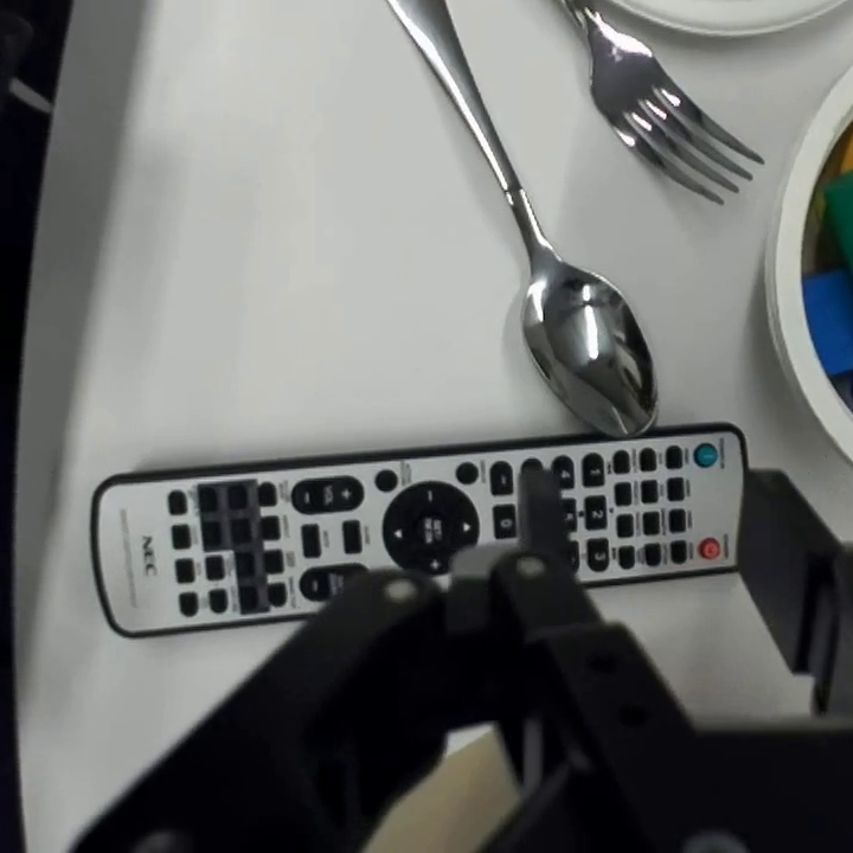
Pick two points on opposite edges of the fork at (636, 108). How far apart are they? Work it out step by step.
True span: about 2.5 cm
Edge pixels: (615, 131), (669, 75)
Span in the image = sqrt((669 - 615)^2 + (131 - 75)^2) = 78 px
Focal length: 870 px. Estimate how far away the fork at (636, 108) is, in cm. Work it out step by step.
Depth = focal length * true span / span in the image = 870 * 2.5 / 78 = 27.9 cm
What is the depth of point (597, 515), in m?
0.281
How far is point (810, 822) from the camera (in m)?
0.082
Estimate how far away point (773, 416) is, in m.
0.306
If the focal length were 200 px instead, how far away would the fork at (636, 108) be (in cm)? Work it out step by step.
Depth = focal length * true span / span in the image = 200 * 2.5 / 78 = 6.4 cm
